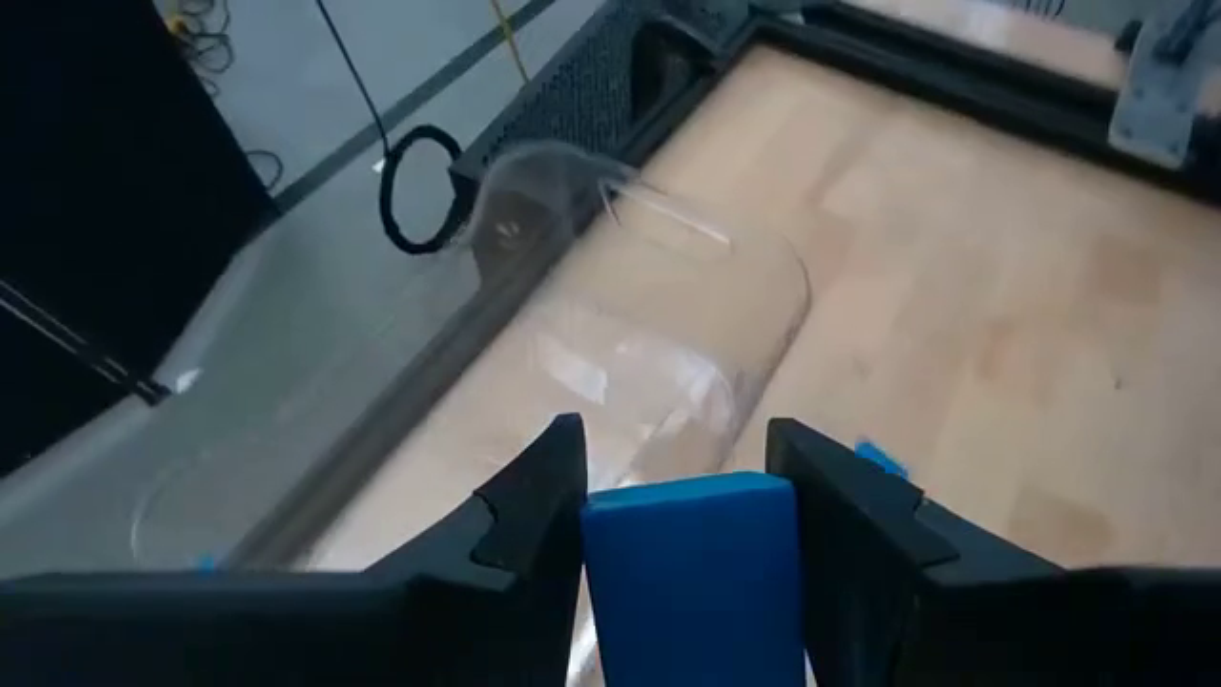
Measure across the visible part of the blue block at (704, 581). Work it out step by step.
Actual size ≈ 2.9 cm
Edge pixels: (590, 586), (799, 578)
Size in pixels = √((799 - 590)² + (586 - 578)²) = 209 px
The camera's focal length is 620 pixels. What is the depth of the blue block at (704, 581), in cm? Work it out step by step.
Depth = focal length × actual size / size in pixels = 620 × 2.9 / 209 = 8.6 cm
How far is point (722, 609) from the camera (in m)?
0.09
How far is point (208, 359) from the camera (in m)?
1.31
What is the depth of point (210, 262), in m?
1.39
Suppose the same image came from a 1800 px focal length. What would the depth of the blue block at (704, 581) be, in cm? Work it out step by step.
Depth = focal length × actual size / size in pixels = 1800 × 2.9 / 209 = 25.0 cm
